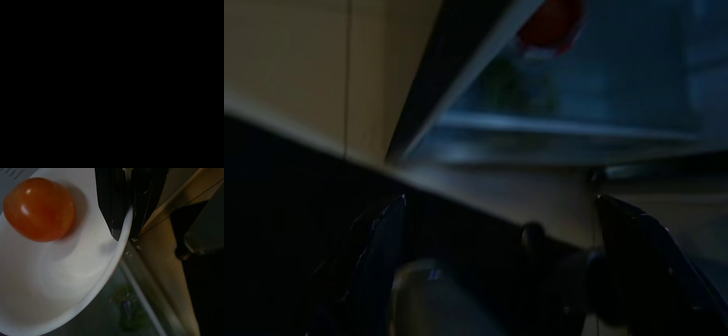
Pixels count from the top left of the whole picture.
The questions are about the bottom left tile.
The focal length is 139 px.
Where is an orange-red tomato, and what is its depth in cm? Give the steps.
Location: (39, 209)
Endpoints: (39, 178), (39, 241)
Size in pixels = 241 - 178 = 63 px
Actual size ~ 5.5 cm
Distance from the camera = focal length * actual size / size in pixels = 139 * 5.5 / 63 = 12.1 cm
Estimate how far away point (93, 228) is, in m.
0.141
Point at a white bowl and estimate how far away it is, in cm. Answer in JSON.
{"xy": [70, 283], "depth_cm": 13.6}
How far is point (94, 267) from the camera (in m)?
0.130
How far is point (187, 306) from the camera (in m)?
0.574
